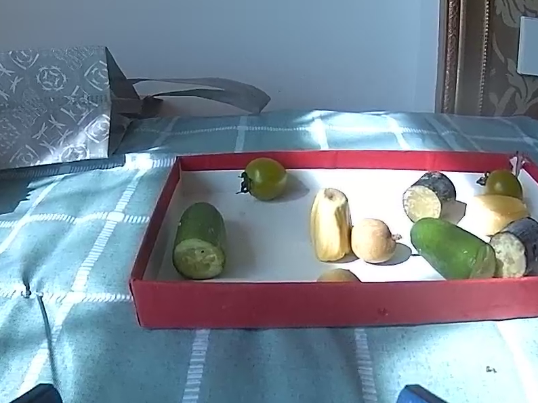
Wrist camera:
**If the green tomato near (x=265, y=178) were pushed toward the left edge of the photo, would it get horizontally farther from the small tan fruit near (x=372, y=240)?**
yes

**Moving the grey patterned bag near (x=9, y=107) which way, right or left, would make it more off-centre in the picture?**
left

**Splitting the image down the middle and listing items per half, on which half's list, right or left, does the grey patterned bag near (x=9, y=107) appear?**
left

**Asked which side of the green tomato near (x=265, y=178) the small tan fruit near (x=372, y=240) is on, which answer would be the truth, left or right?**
right

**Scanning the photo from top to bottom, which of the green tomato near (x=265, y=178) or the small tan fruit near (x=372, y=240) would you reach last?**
the small tan fruit

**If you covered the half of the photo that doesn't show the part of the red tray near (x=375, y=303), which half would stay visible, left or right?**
right

